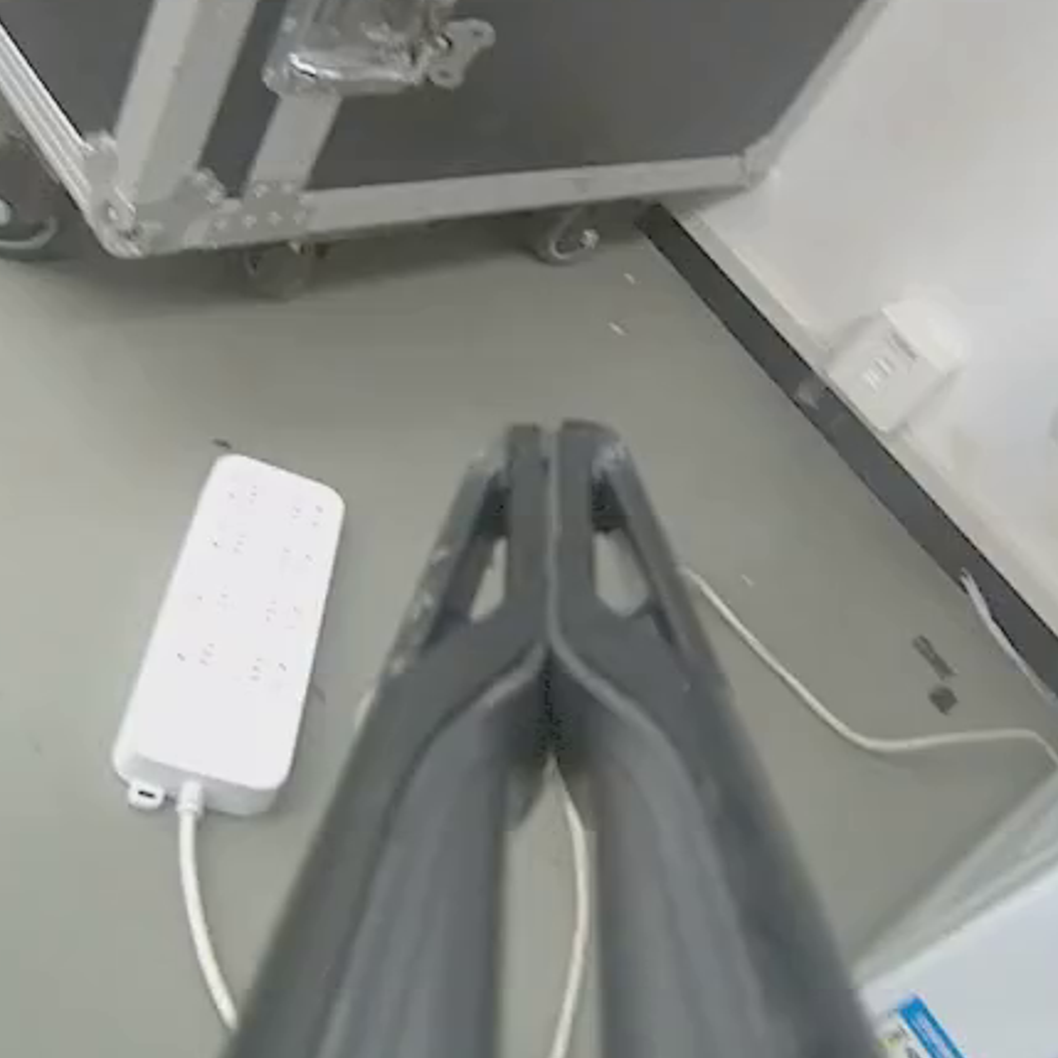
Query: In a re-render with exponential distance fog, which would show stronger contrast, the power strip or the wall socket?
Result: the power strip
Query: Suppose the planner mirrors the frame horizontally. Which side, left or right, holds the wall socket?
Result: left
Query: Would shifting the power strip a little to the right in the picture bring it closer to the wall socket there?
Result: yes
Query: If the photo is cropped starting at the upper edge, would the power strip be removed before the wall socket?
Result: no
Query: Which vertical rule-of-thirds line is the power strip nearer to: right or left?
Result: left
